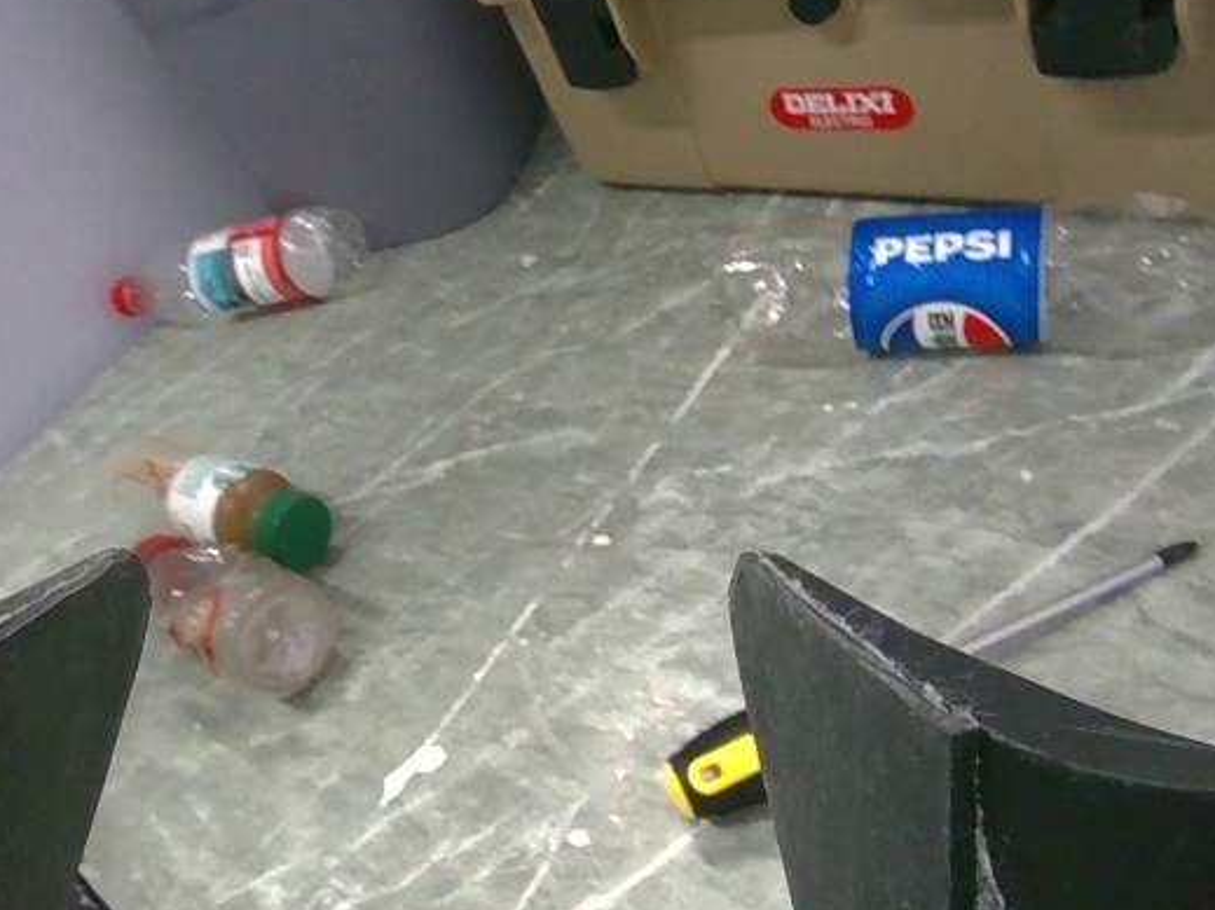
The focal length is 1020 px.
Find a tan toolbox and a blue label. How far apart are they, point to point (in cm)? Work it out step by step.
Tan toolbox: pixel (909, 43), depth: about 46.6 cm
Blue label: pixel (944, 288), depth: about 43.0 cm
Offset in the image plane: about 11.9 cm
Depth offset = 46.6 - 43.0 = 3.6 cm
Total distance = sqrt(offset in the image plane^2 + depth offset^2) = sqrt(11.9^2 + 3.6^2) = 12.4 cm
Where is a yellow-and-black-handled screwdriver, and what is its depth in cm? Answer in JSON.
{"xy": [717, 766], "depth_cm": 34.1}
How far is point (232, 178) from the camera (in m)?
0.886
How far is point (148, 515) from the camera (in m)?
0.649
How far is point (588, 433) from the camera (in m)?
0.526
